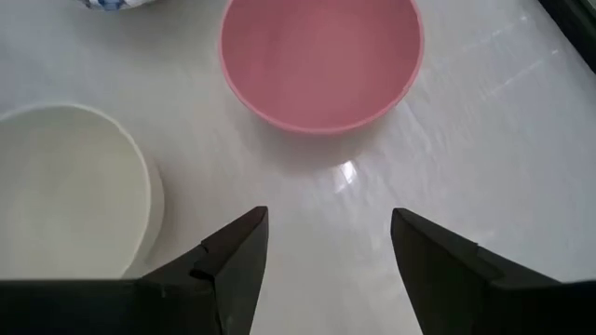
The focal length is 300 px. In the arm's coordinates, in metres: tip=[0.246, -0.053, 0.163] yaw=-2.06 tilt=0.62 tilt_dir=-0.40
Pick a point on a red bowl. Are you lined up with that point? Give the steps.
Red bowl: pixel (321, 56)
Going straight down, the gripper lands at: (322, 236)
Gap right in the picture ≈ 0.001 m
Gap up in the picture ≈ 0.162 m
Picture right, in the arm's axes = (cos(yaw), sin(yaw)) = (cos(-2.06), sin(-2.06)) = (-0.470, -0.883)
Picture up, in the arm's axes = (-sin(yaw), cos(yaw)) = (0.883, -0.470)
Move = gap right * picture right + gap up * picture up = 0.001 * (-0.470, -0.883) + 0.162 * (0.883, -0.470) = (0.143, -0.077) m
Target = tip + move = (0.246, -0.053) + (0.143, -0.077) = (0.389, -0.130) m
Length of the move = sqrt(0.143^2 + (-0.077)^2) = 0.162 m
Lined up (within 0.02 m)? 0.162 >= 0.02, so no
